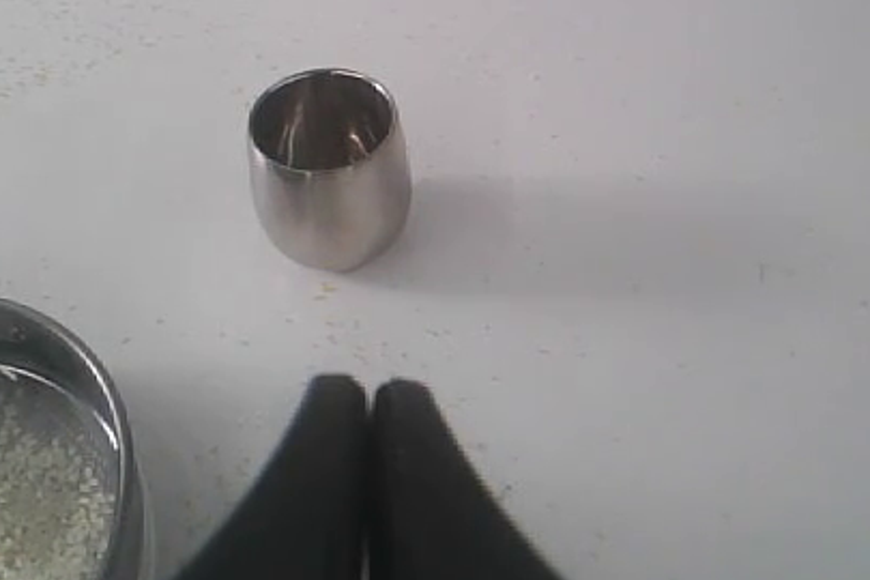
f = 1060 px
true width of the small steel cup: 7.0 centimeters
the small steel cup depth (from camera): 50.3 centimeters
